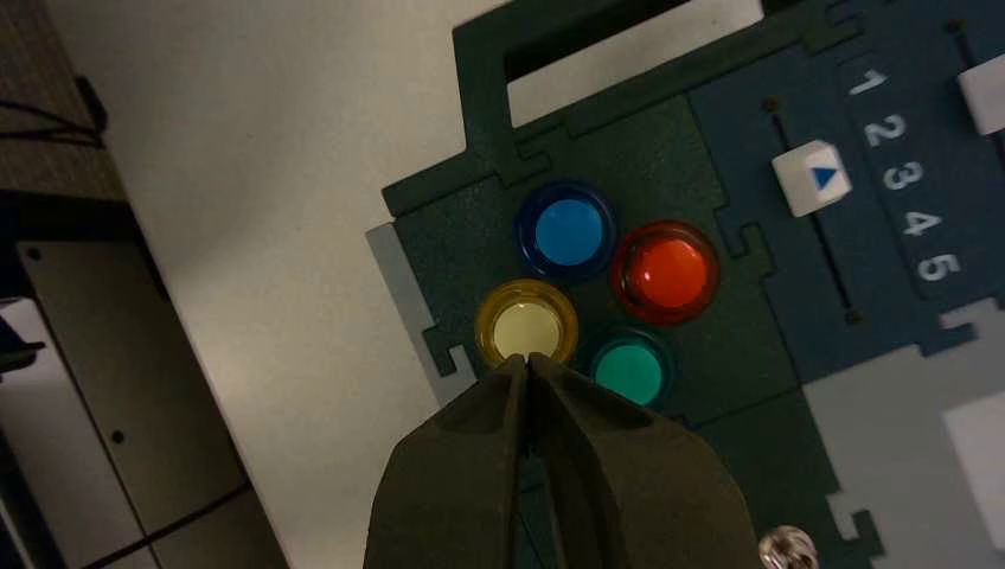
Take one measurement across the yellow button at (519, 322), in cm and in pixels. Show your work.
Actual span ≈ 3.2 cm
Edge pixels: (474, 325), (577, 320)
Apparent span = sqrt((577 - 474)^2 + (325 - 320)^2) = 103 px
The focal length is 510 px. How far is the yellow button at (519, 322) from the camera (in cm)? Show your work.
Distance = focal length * actual span / apparent span = 510 * 3.2 / 103 = 15.8 cm
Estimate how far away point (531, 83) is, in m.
0.239
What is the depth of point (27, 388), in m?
0.323
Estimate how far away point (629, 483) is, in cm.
7.2
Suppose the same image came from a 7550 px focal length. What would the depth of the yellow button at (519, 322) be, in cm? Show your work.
Distance = focal length * actual span / apparent span = 7550 * 3.2 / 103 = 234.6 cm
